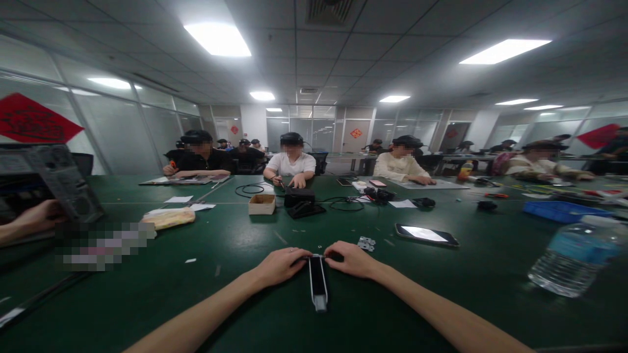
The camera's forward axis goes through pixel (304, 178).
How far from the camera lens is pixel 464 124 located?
6.95 meters

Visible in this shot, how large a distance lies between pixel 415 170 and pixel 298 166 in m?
1.16

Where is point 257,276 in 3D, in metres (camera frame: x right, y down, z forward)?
(-0.091, 0.252, 0.302)

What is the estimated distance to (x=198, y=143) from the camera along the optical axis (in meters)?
1.33

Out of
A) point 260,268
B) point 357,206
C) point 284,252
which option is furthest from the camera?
point 357,206

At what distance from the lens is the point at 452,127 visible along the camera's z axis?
6.86 m

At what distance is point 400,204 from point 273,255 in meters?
0.69

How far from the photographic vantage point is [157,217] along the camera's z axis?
1.728ft

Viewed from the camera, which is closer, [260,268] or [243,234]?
[260,268]

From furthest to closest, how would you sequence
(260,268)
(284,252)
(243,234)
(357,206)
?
(357,206)
(243,234)
(284,252)
(260,268)

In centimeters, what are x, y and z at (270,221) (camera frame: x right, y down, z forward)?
(-13.0, 21.9, 60.0)

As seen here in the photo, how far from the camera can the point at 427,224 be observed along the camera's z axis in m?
0.57

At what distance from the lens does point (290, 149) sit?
1.25 metres

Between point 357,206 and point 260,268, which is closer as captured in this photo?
point 260,268

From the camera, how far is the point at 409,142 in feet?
4.43

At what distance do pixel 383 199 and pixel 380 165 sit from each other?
0.85 meters

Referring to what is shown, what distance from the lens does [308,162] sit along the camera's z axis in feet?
4.33

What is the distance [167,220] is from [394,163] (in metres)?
1.71

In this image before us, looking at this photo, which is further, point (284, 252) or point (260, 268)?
point (284, 252)

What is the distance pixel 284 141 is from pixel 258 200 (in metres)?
0.67

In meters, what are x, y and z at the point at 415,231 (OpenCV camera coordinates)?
(0.376, 0.234, 0.524)

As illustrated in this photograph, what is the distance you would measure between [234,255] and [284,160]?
1.07 meters

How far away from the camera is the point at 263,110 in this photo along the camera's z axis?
5.55 metres
